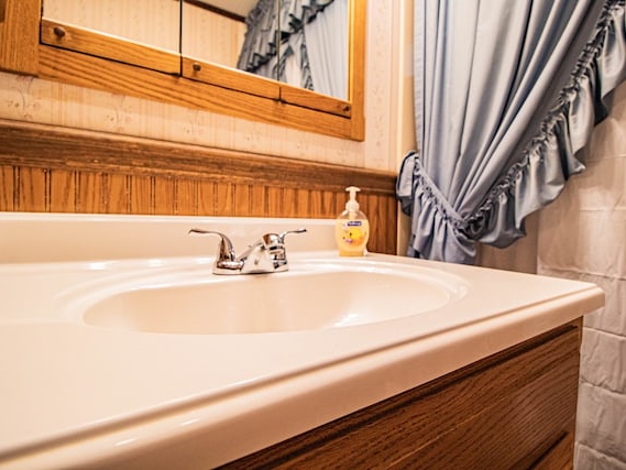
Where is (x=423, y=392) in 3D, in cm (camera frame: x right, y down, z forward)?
(9, 13, 30)

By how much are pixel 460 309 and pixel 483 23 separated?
0.86 metres

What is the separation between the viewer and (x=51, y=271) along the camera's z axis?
0.54m

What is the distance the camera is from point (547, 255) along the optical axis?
2.82ft

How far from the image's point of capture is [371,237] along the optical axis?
1.02 metres

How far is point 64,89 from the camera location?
2.04ft

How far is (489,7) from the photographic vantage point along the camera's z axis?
89 cm

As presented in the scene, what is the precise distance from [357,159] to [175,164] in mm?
501

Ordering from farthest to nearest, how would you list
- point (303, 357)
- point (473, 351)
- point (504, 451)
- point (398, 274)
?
point (398, 274) > point (504, 451) > point (473, 351) > point (303, 357)

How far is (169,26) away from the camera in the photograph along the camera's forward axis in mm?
730

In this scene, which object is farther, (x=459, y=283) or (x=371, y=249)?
(x=371, y=249)

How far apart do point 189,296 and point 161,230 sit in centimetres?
18

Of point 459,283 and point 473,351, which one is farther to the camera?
point 459,283

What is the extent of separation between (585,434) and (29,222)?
1.19 m

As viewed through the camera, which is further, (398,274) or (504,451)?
(398,274)

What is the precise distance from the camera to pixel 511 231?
0.87m

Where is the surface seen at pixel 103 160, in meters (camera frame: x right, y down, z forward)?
(-0.37, -0.13, 0.63)

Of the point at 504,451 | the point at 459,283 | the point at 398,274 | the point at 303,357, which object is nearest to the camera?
the point at 303,357

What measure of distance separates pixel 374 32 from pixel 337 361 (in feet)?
3.44

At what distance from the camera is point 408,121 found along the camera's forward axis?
1.10m

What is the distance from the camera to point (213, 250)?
719 millimetres

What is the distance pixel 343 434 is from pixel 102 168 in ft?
1.99

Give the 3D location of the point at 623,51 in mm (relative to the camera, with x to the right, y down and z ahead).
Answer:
(606, -359, 692)
